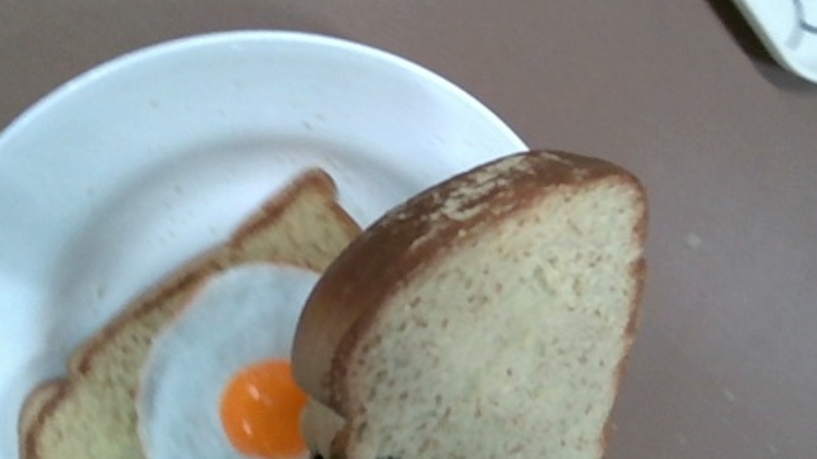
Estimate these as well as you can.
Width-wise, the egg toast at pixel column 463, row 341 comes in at 84 millimetres.
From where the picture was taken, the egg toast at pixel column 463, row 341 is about 154 millimetres away.
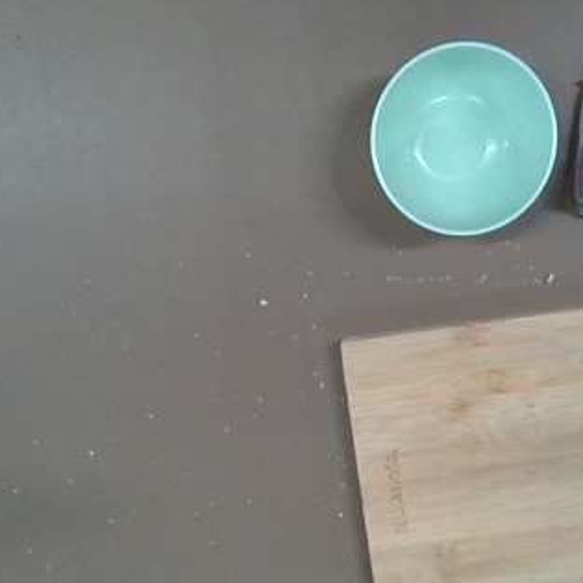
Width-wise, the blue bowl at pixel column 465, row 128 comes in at 119 millimetres.
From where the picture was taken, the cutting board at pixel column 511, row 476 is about 542 millimetres away.
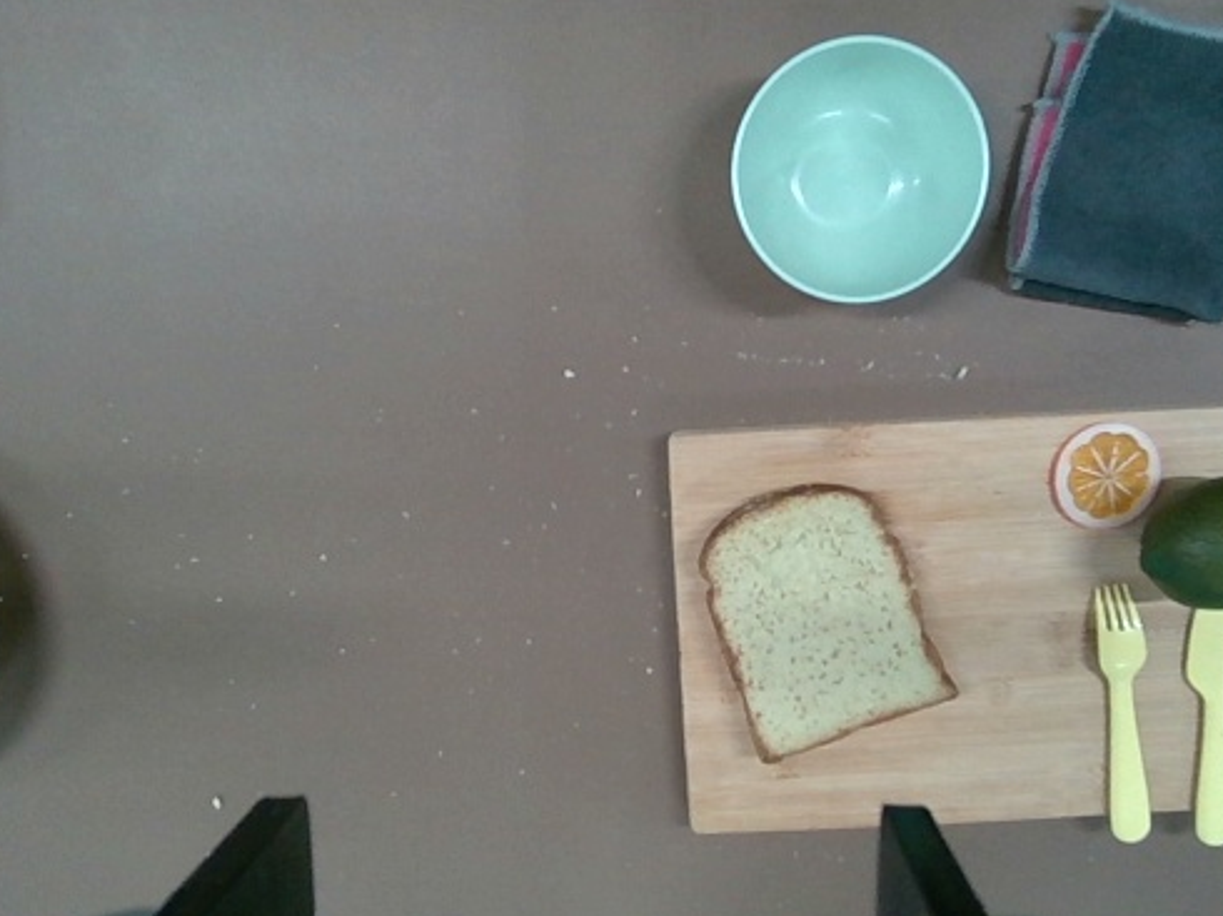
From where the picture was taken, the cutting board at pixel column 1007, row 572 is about 526 millimetres away.
